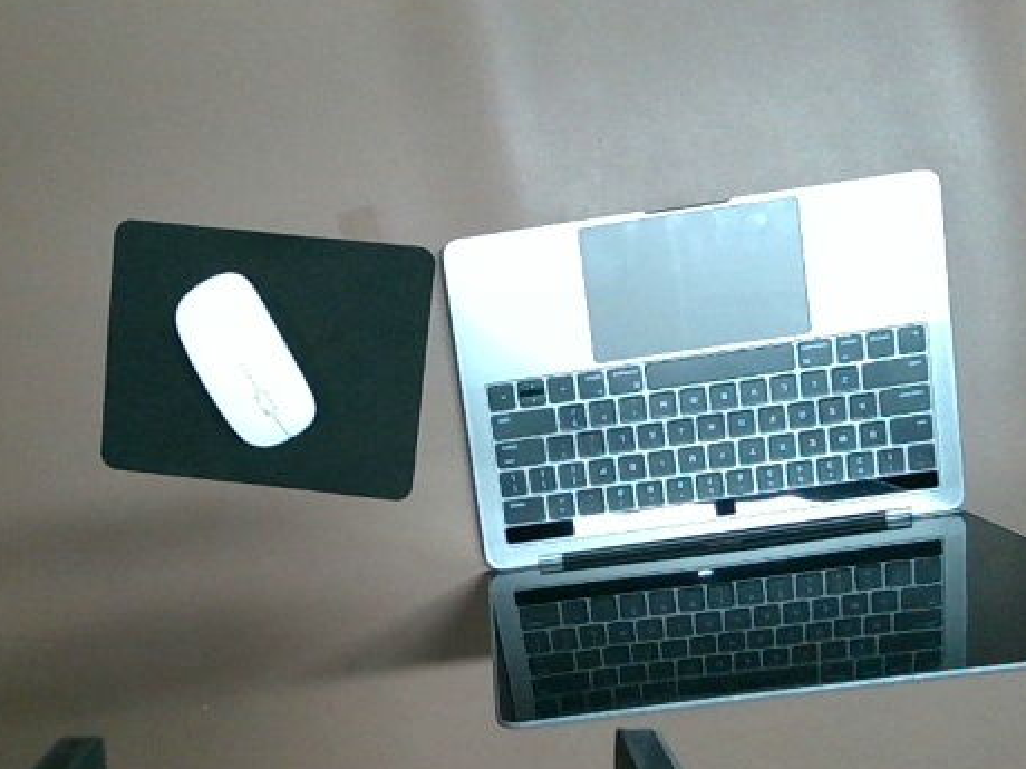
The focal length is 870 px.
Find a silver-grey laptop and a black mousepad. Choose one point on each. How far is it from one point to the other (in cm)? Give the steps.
Silver-grey laptop: pixel (692, 382), depth ≈ 53.6 cm
Black mousepad: pixel (351, 304), depth ≈ 54.7 cm
Gap in the image plane ≈ 21.8 cm
Depth gap = 54.7 - 53.6 = 1.1 cm
Straight-line distance = √(gap in the image plane² + depth gap²) = √(21.8² + 1.1²) = 21.8 cm
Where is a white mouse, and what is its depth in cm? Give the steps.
Pixel: (237, 348)
Opposite edges: (201, 284), (287, 441)
Span in pixels = √((287 - 201)² + (441 - 284)²) = 179 px
Real span ≈ 11.0 cm
Depth = focal length · real span / span in pixels = 870 · 11.0 / 179 = 53.5 cm
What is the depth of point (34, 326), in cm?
56.0
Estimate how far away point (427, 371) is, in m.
0.550
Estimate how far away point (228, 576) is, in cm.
57.1
